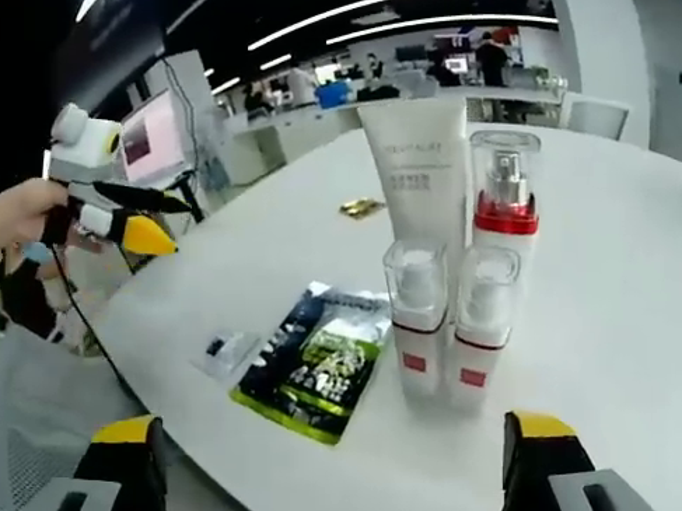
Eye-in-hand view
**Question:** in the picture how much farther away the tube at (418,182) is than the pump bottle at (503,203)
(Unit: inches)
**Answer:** 1.0 in.

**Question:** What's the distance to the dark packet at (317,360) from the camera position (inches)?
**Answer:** 9.7 in.

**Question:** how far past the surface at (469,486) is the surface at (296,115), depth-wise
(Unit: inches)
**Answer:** 112.9 in.

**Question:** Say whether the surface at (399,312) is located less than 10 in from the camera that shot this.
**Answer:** Yes.

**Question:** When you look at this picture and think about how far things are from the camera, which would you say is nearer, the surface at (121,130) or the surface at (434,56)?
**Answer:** The surface at (121,130).

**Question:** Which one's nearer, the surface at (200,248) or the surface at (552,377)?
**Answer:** The surface at (552,377).

